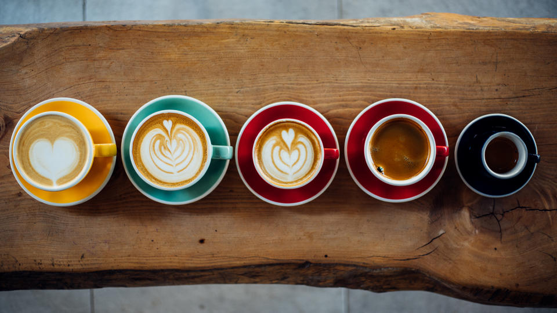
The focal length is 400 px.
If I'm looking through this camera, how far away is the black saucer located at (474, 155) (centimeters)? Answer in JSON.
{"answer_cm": 56.6}
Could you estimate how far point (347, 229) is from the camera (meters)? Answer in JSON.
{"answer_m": 0.596}
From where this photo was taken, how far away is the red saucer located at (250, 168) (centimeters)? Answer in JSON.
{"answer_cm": 56.8}
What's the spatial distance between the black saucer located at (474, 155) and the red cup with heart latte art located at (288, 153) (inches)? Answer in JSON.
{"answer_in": 10.3}
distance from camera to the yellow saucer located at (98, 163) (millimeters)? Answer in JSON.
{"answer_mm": 569}
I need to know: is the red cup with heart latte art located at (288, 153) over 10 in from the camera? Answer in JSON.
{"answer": true}
